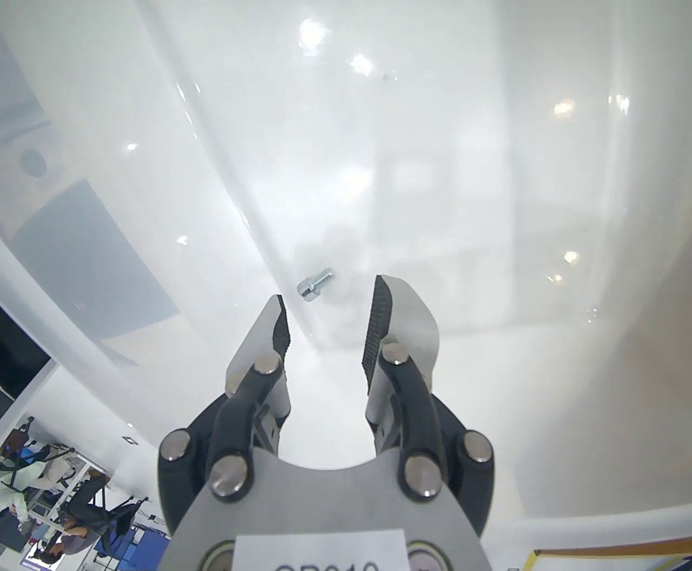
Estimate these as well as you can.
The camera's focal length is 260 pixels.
Can you see whether the surface at 80,493 or the small silver bolt at 316,284 is farther from the camera?
the surface at 80,493
Can you see whether the surface at 397,463 or the surface at 602,167 is farther from the camera?
the surface at 602,167
How far away from the viewer does the surface at 97,54 sit?
about 11.0 cm
